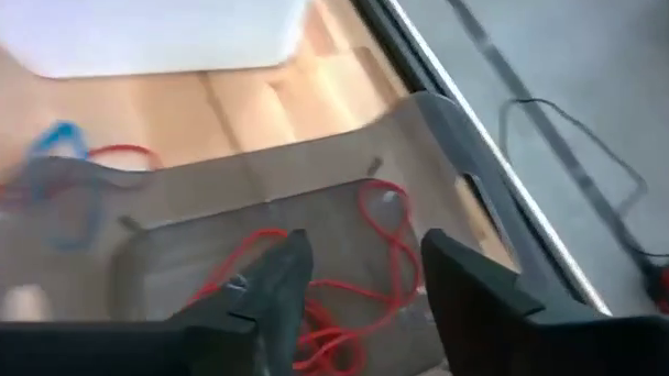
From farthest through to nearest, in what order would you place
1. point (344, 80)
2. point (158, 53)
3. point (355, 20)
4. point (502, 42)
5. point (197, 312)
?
point (502, 42)
point (355, 20)
point (344, 80)
point (158, 53)
point (197, 312)

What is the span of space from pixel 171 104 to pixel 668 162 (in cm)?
199.9

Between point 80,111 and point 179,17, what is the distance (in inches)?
3.51

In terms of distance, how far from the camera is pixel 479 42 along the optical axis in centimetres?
158.1

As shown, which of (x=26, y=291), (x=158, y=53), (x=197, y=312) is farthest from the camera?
(x=158, y=53)

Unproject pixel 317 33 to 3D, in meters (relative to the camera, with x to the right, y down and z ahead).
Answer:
(-0.013, -0.123, 0.284)

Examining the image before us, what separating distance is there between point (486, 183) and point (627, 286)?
4.613 feet

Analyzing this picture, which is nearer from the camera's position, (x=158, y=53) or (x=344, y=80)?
(x=158, y=53)

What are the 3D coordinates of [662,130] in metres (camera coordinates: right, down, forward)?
(1.480, -0.260, 1.576)

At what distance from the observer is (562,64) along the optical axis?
5.334 ft

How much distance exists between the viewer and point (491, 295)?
0.069 metres

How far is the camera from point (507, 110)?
57.14 inches

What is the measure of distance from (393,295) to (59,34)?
0.236 meters

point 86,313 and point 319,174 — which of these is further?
point 319,174

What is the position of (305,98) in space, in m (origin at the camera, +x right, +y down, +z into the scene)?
(-0.021, -0.065, 0.258)

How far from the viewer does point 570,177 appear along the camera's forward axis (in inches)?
54.21

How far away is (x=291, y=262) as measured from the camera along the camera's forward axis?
0.081 meters

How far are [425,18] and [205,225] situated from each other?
1647mm

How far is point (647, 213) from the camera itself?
1.379m

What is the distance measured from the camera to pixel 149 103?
0.770 feet

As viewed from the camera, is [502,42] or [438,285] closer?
[438,285]

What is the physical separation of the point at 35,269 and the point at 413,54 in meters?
0.273

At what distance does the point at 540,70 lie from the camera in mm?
1583
